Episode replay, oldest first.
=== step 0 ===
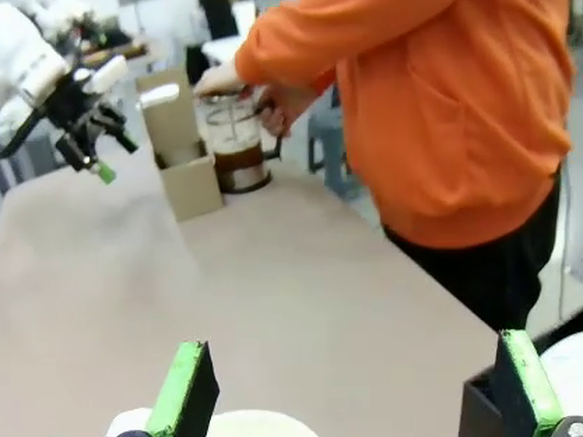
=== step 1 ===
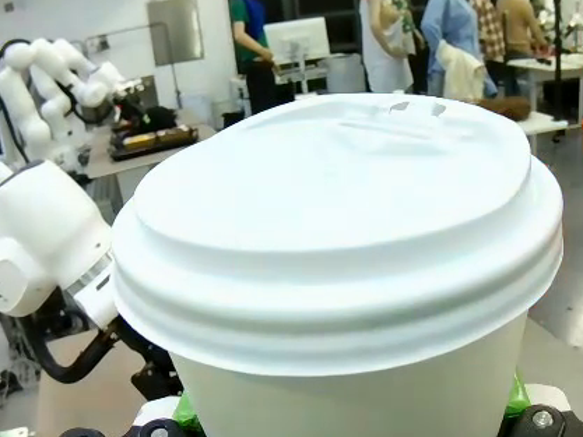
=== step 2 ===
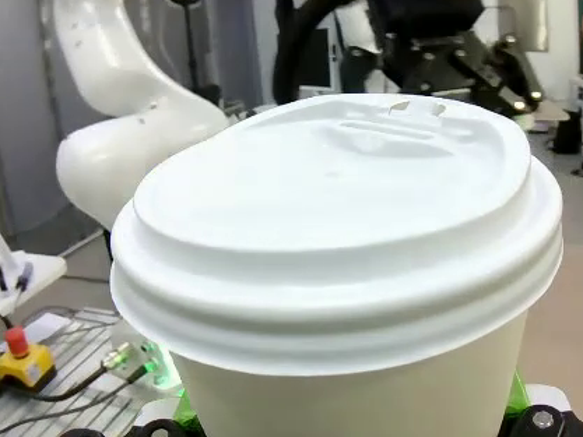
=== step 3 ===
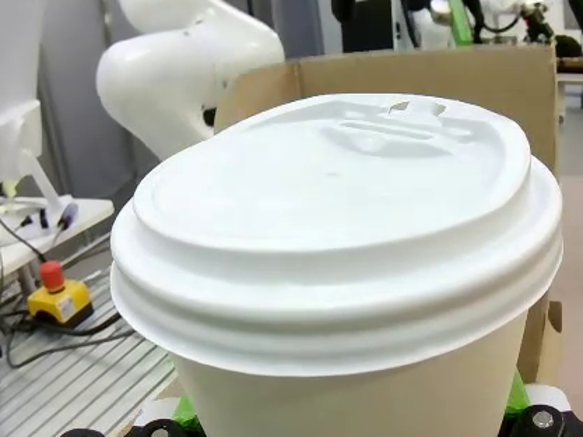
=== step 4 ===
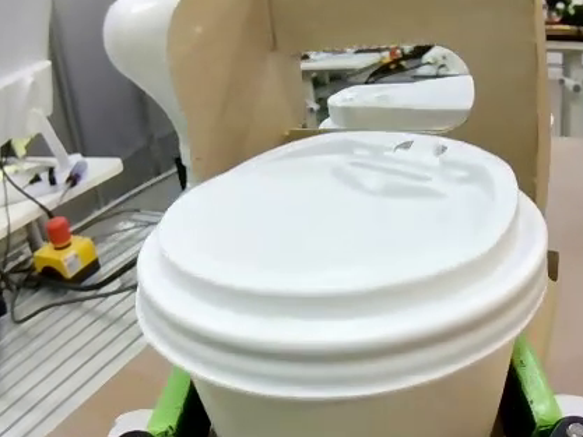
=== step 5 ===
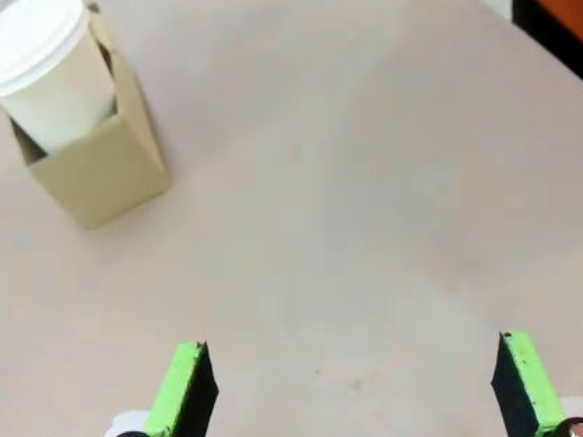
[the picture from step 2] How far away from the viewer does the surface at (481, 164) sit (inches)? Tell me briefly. The camera depth at the surface at (481, 164) is 3.2 inches.
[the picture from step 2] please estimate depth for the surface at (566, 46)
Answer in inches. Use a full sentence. The camera is separated from the surface at (566, 46) by 196.2 inches.
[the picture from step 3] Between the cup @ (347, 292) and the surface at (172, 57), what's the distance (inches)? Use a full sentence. distance from the cup @ (347, 292) to the surface at (172, 57) is roughly 22.1 inches
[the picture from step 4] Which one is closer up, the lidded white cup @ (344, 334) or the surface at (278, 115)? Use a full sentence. Of the lidded white cup @ (344, 334) and the surface at (278, 115), the shallower in depth is the lidded white cup @ (344, 334).
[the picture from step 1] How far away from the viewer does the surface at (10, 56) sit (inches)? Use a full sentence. Measured from the camera, the surface at (10, 56) is 69.3 inches away.
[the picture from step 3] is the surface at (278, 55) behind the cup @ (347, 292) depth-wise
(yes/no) Yes.
